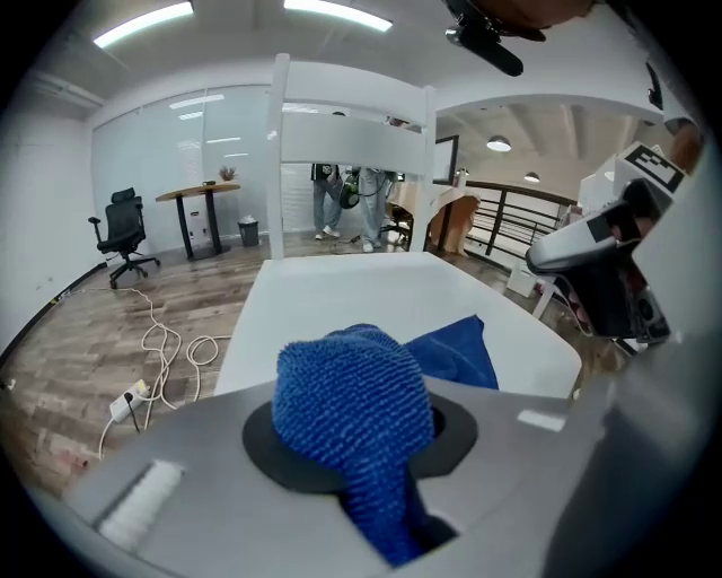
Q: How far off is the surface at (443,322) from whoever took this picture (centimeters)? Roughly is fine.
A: About 18 cm
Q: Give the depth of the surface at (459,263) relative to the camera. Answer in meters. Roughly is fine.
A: About 1.69 m
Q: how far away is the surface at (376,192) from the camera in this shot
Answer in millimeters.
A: About 1524 mm
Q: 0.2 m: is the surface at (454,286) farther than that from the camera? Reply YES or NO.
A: YES
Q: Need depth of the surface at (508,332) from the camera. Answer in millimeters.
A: About 165 mm
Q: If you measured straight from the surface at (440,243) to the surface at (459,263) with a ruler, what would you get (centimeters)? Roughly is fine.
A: About 49 cm
